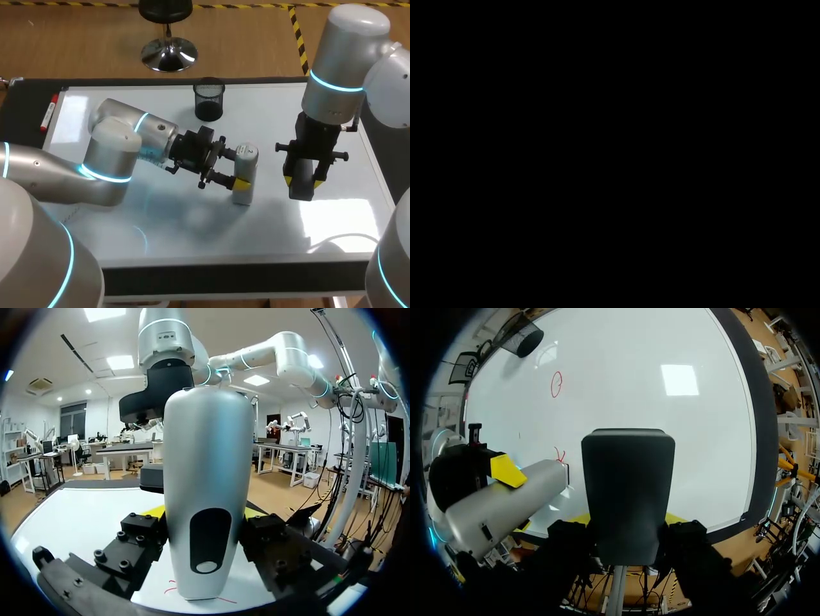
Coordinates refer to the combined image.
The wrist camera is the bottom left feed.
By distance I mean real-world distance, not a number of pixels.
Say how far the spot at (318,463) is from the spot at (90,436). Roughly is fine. Measured in 3D, the distance from the spot at (318,463) to the spot at (90,436) is 8562 millimeters.
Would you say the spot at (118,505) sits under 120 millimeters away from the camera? no
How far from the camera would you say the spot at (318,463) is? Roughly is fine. In camera coordinates, the spot at (318,463) has a depth of 3598 millimeters.
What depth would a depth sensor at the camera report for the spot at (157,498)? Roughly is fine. Looking through the camera, the spot at (157,498) is about 336 millimeters away.
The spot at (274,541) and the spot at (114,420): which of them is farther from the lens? Of the spot at (274,541) and the spot at (114,420), the camera is farther from the spot at (114,420).
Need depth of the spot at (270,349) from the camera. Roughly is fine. The spot at (270,349) sits 314 millimeters from the camera.
